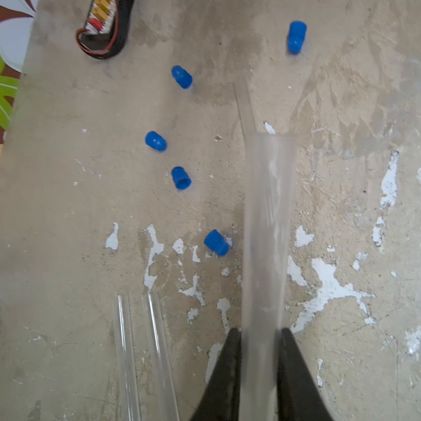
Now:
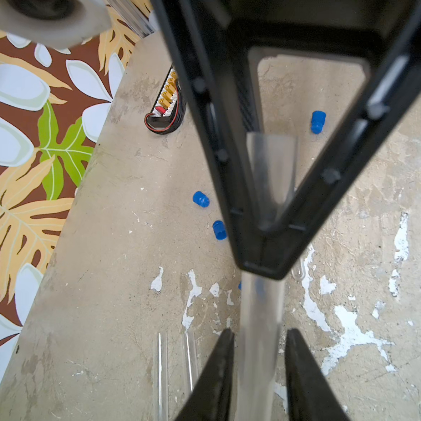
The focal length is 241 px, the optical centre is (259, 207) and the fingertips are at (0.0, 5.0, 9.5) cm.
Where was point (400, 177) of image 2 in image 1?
[393, 108]
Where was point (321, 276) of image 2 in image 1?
[298, 227]
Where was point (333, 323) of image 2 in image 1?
[309, 276]
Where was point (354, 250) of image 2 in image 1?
[335, 197]
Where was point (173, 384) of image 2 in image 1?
[138, 345]
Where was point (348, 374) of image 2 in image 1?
[324, 328]
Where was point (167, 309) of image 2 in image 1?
[126, 269]
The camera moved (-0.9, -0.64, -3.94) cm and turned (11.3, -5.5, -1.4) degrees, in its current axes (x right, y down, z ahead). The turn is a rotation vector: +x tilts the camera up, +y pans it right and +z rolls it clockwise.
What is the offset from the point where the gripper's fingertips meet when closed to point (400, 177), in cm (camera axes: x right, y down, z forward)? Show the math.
Match in image 1: (393, 108)
Lens distortion: small
Without the rotation = (393, 108) rotated by (-11.3, 5.5, 1.4) degrees = (418, 159)
Parallax in x = 418 - 400 = 18 px
Pixels from centre = 418 - 259 = 159 px
Depth = (focal length * move right - pixels from centre * move ahead) / parallax = (241 * (-0.9) - 159 * (-3.94)) / 18 = (-216.9 - (-626.46)) / 18 = 409.56 / 18 = 22.8 cm
Right of the camera: about 13.4 cm
Down from the camera: about -2.6 cm
Offset = (right, down, depth) - fingertips = (13.4, -2.6, 22.8) - (0.0, 5.0, 9.5) = (13.4, -7.6, 13.3) cm
Between the fingers? no
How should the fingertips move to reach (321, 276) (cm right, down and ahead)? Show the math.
Match in image 1: (298, 227)
Lens distortion: small
Without the rotation = (298, 227) rotated by (-11.3, 5.5, 1.4) degrees = (323, 279)
Parallax in y = 279 - 276 = 3 px, too small to triangulate
Depth: about 23.1 cm
Right of the camera: about 6.0 cm
Down from the camera: about 6.2 cm
Offset = (right, down, depth) - fingertips = (6.0, 6.2, 23.1) - (0.0, 5.0, 9.5) = (6.0, 1.2, 13.6) cm
Between the fingers? no
